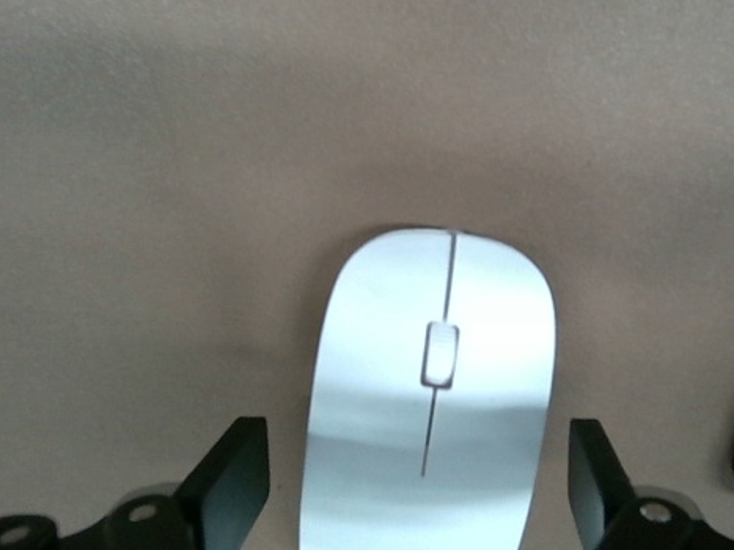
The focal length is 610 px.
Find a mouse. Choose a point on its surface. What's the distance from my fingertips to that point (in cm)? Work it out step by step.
Where the fingertips would meet: pixel (417, 464), depth ~ 16.4 cm
Mouse: pixel (431, 388), depth ~ 13.5 cm
Forward = object depth - fingertip depth = 13.5 - 16.4 = -2.9 cm
Right of the fingertips ~ 0.5 cm
Down from the fingertips ~ -2.8 cm
Straight-line distance = sqrt(forward**2 + right**2 + down**2) = sqrt((-2.9)**2 + 0.5**2 + (-2.8)**2) = 4.1 cm
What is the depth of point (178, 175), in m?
0.15
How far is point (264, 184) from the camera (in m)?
0.15
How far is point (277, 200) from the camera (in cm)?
15.0
